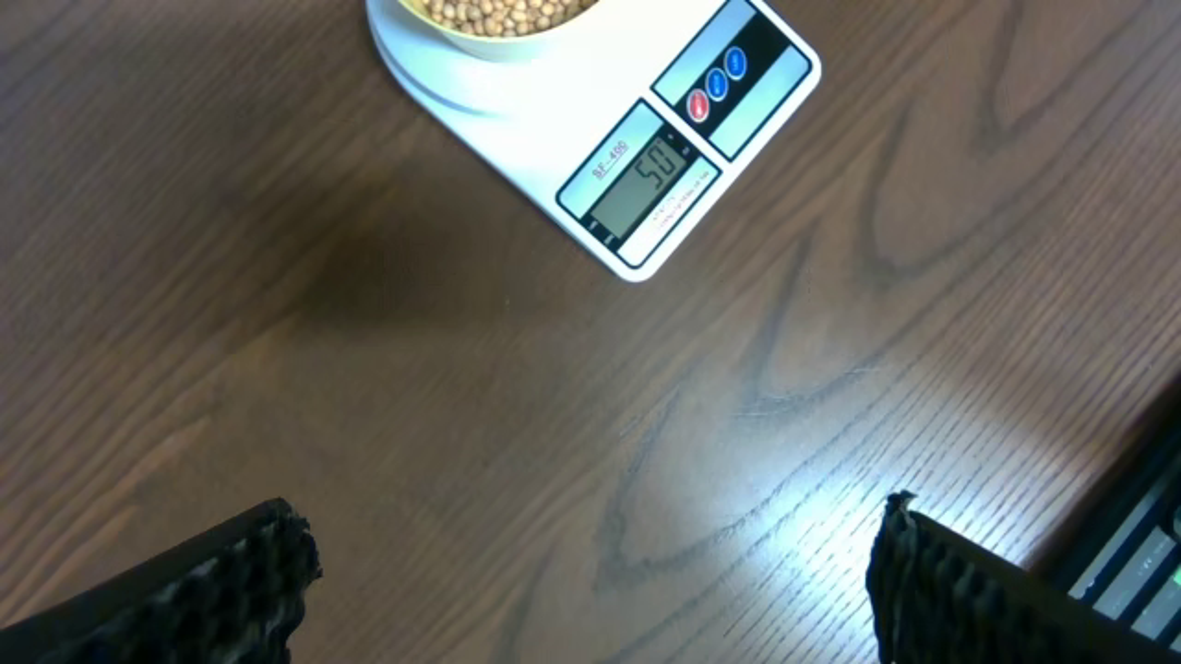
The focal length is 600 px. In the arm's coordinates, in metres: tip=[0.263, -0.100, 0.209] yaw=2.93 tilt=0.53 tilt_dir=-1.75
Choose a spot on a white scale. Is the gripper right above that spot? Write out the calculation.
White scale: at (620, 126)
Going straight down, the gripper lands at: (601, 429)
Gap right in the image ≈ 0.009 m
Gap up in the image ≈ 0.150 m
Image right, in the arm's axes = (cos(yaw), sin(yaw)) = (cos(2.93), sin(2.93)) = (-0.978, 0.210)
Image up, in the arm's axes = (-sin(yaw), cos(yaw)) = (-0.210, -0.978)
Move = gap right · image right + gap up · image up = 0.009 · (-0.978, 0.210) + 0.150 · (-0.210, -0.978) = (-0.040, -0.145) m
New position = tip + move = (0.263, -0.100) + (-0.040, -0.145) = (0.223, -0.245) m
Distance to move = √((-0.040)² + (-0.145)²) = 0.150 m
Lined up (within 0.02 m)? 0.150 ≥ 0.02, so no
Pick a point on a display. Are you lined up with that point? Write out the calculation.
Display: at (654, 172)
Going straight down, the gripper lands at: (601, 429)
Gap right in the image ≈ 0.026 m
Gap up in the image ≈ 0.128 m
Image right, in the arm's axes = (cos(yaw), sin(yaw)) = (cos(2.93), sin(2.93)) = (-0.978, 0.210)
Image up, in the arm's axes = (-sin(yaw), cos(yaw)) = (-0.210, -0.978)
Move = gap right · image right + gap up · image up = 0.026 · (-0.978, 0.210) + 0.128 · (-0.210, -0.978) = (-0.052, -0.120) m
New position = tip + move = (0.263, -0.100) + (-0.052, -0.120) = (0.211, -0.220) m
Distance to move = √((-0.052)² + (-0.120)²) = 0.131 m
Lined up (within 0.02 m)? 0.131 ≥ 0.02, so no
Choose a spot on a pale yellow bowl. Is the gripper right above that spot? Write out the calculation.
Pale yellow bowl: at (502, 48)
Going straight down, the gripper lands at: (601, 429)
Gap right in the image ≈ -0.041 m
Gap up in the image ≈ 0.163 m
Image right, in the arm's axes = (cos(yaw), sin(yaw)) = (cos(2.93), sin(2.93)) = (-0.978, 0.210)
Image up, in the arm's axes = (-sin(yaw), cos(yaw)) = (-0.210, -0.978)
Move = gap right · image right + gap up · image up = -0.041 · (-0.978, 0.210) + 0.163 · (-0.210, -0.978) = (0.006, -0.168) m
New position = tip + move = (0.263, -0.100) + (0.006, -0.168) = (0.269, -0.268) m
Distance to move = √(0.006² + (-0.168)²) = 0.168 m
Lined up (within 0.02 m)? 0.168 ≥ 0.02, so no
